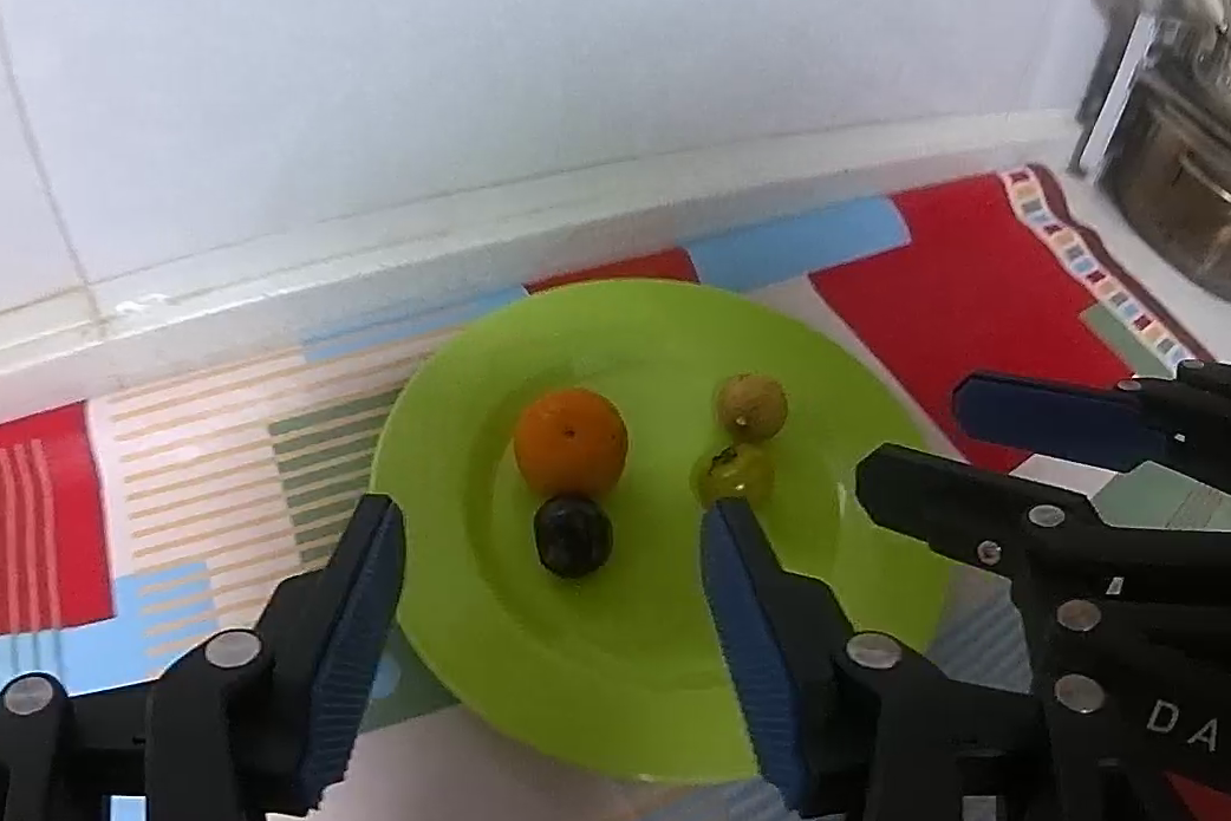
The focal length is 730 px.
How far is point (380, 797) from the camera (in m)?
0.186
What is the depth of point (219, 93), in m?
0.233
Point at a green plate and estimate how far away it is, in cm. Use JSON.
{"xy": [645, 697], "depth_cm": 20.7}
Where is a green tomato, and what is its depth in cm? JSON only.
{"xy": [734, 473], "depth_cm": 25.1}
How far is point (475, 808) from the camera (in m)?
0.187
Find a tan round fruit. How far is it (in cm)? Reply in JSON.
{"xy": [751, 404], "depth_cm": 27.7}
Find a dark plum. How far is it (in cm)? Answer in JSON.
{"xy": [574, 534], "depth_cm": 23.4}
